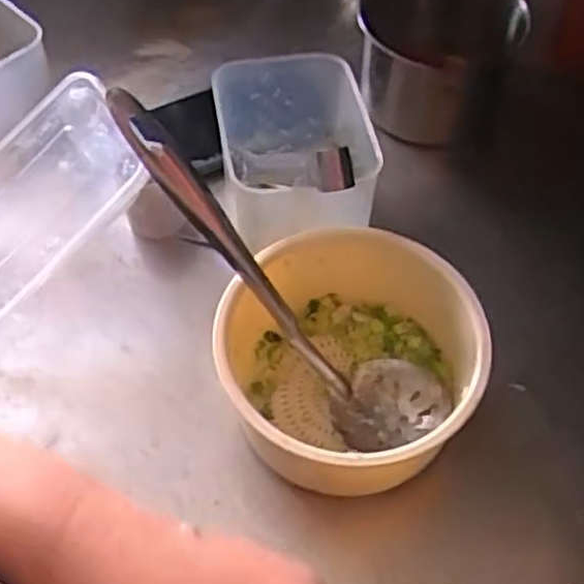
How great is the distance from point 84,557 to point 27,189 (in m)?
0.326

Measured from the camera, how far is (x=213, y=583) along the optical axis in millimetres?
233

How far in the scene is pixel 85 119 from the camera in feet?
1.579

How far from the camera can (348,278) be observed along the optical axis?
1.548 feet

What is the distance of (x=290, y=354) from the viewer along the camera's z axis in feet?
1.540

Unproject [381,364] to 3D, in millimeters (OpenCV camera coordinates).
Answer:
(54, 44, 458)

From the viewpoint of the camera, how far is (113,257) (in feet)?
1.705

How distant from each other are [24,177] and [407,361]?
0.887 ft

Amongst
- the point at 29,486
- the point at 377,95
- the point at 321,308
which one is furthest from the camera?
the point at 377,95

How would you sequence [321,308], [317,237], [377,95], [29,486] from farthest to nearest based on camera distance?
1. [377,95]
2. [321,308]
3. [317,237]
4. [29,486]

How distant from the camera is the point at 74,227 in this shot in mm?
459

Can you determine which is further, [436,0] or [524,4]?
[436,0]

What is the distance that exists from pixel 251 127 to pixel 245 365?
187 mm

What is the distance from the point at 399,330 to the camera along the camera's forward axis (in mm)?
472

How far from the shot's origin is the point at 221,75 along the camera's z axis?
507mm

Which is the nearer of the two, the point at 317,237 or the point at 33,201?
the point at 317,237

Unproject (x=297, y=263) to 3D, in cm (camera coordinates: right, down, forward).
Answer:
(0.3, -1.7, 44.9)

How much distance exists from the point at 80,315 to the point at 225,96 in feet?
0.584

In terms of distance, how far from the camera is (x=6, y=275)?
489 mm

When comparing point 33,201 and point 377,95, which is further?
point 377,95

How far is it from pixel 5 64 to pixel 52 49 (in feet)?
0.755

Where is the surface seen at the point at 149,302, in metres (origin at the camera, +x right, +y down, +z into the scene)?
(-0.095, 0.007, 0.508)

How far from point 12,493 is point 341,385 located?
0.250 meters
